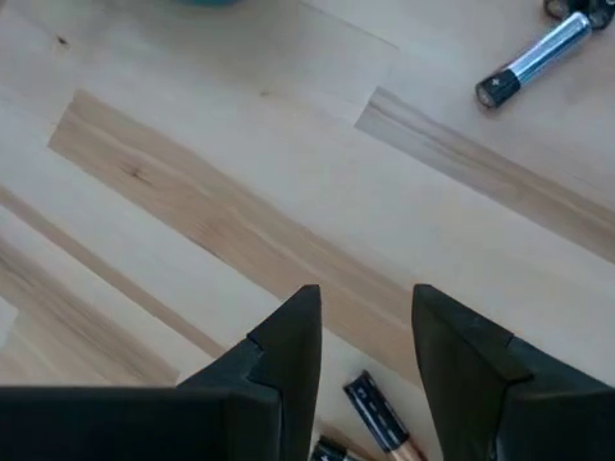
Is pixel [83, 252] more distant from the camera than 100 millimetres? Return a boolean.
true
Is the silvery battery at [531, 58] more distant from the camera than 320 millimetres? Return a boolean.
false
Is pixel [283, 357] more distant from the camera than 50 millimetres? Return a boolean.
true
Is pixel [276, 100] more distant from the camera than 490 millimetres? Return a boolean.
false
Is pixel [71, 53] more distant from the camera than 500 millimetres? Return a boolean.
false
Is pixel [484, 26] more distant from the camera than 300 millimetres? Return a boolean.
false
